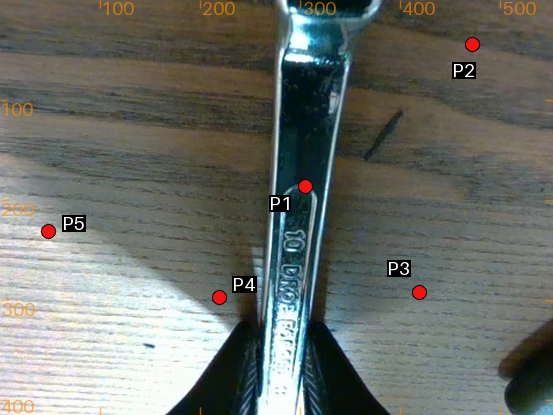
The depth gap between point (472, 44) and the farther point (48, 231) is 2 centimeters.
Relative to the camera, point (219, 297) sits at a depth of 9 centimeters.
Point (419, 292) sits 9 centimeters from the camera.
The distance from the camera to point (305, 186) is 7 centimeters.
